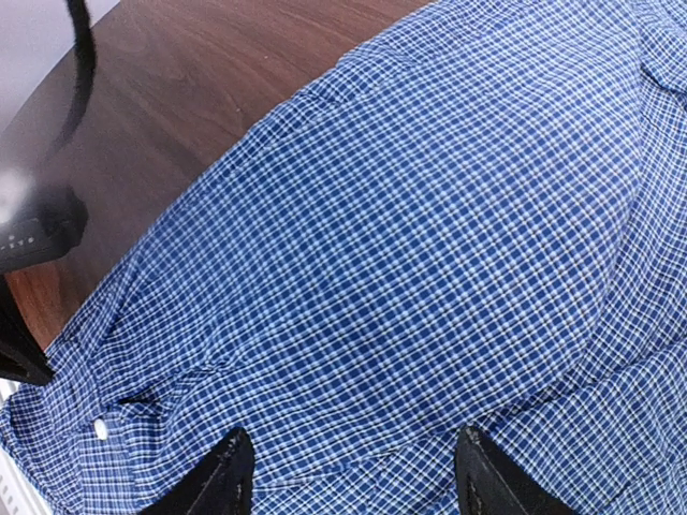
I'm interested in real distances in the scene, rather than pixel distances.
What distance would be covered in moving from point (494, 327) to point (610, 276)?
6.1 centimetres

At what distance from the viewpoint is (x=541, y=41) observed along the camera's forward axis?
0.565 ft

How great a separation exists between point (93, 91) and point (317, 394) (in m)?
0.34

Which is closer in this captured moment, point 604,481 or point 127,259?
point 604,481

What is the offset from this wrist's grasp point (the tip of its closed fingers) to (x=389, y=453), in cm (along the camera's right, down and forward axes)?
(1.6, 3.3, 5.2)

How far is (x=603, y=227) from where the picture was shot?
0.444 feet

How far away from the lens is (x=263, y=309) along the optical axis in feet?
0.55

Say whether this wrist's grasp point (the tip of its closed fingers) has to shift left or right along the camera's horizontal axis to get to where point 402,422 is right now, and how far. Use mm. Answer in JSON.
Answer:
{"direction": "right", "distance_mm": 21}

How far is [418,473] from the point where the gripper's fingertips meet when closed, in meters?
0.07

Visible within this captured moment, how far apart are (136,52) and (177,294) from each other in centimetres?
25.5

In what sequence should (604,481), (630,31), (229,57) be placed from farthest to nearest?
1. (229,57)
2. (630,31)
3. (604,481)

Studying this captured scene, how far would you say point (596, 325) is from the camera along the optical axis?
0.443 ft

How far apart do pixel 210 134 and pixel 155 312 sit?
119 mm

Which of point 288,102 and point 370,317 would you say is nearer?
point 370,317

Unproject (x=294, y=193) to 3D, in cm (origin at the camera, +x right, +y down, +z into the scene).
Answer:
(-2.7, -3.1, 18.1)

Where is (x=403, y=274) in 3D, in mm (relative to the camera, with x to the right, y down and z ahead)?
(24, 8, 159)

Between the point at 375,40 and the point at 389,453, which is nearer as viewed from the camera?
the point at 389,453

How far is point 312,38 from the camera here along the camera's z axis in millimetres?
229

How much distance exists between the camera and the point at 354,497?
143 millimetres

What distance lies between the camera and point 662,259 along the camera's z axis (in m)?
0.14

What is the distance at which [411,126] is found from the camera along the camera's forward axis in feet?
0.58

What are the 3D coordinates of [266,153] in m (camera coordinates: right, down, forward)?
(-0.045, -0.055, 0.190)

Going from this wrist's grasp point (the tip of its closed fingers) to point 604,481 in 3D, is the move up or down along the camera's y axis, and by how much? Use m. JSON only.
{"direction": "down", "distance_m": 0.053}

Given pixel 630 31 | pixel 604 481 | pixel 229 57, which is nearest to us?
pixel 604 481

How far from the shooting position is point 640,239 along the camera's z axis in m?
0.15

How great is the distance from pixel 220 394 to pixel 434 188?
13.9cm

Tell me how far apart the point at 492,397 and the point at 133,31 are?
0.43 meters
